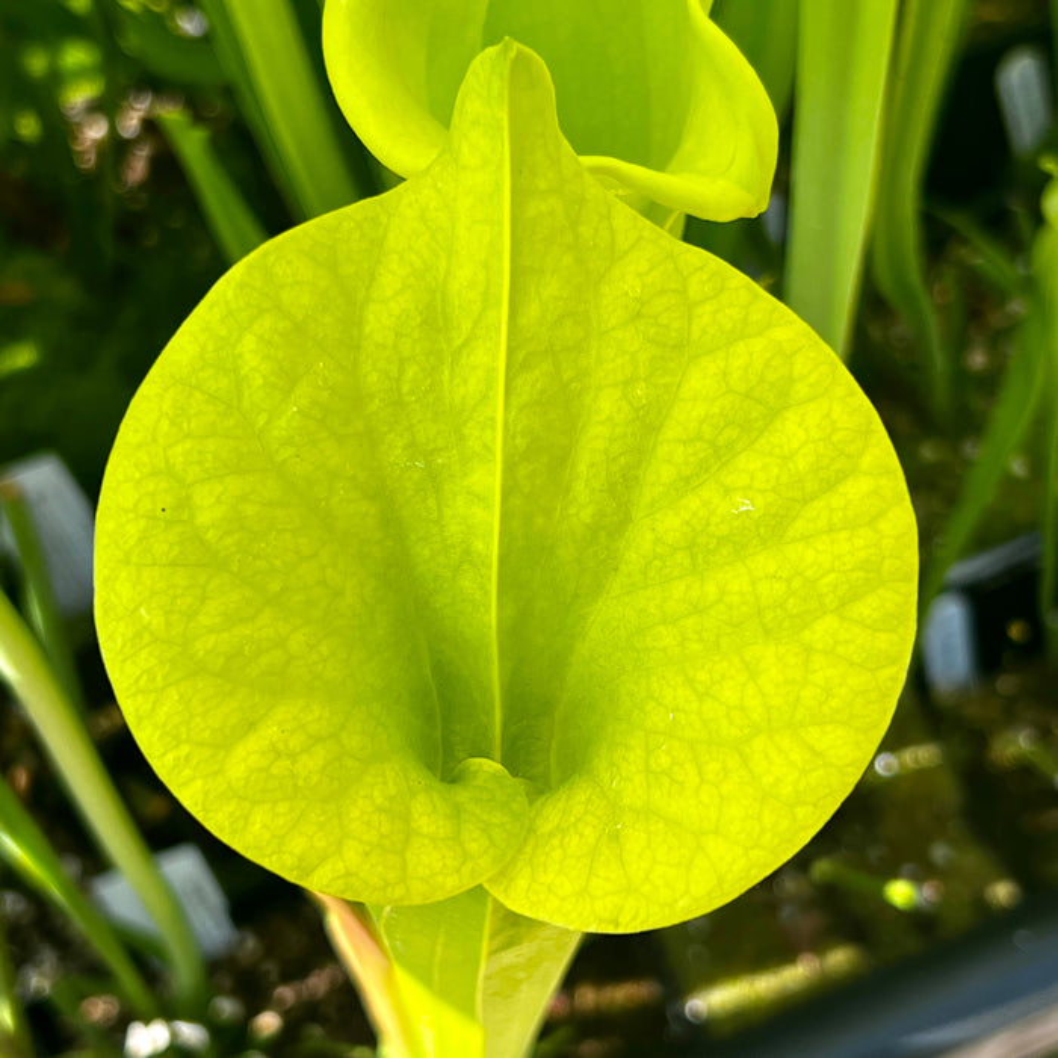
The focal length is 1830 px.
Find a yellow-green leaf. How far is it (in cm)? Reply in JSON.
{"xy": [502, 550], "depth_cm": 21.5}
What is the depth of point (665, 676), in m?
0.210
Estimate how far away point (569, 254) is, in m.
0.199
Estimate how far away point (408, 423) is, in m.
0.209
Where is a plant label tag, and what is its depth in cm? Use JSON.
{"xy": [186, 892], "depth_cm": 35.4}
